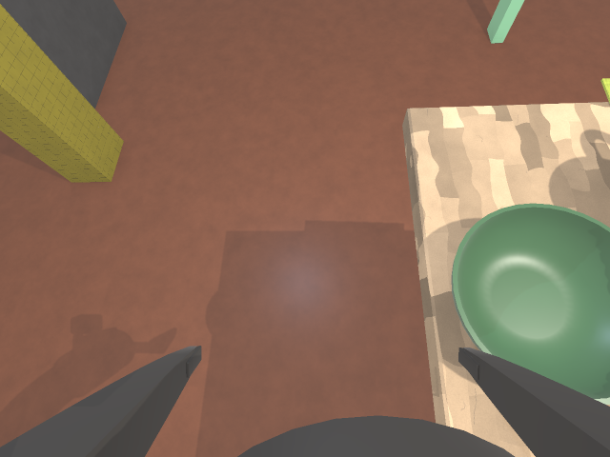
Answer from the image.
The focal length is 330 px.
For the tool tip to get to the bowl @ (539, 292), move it 156 millimetres to the right, 1 millimetre up and 95 millimetres forward.
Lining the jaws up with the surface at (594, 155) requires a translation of 234 millimetres to the right and 105 millimetres up.
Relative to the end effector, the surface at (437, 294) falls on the right.
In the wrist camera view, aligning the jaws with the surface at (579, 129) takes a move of 232 millimetres to the right and 130 millimetres up.
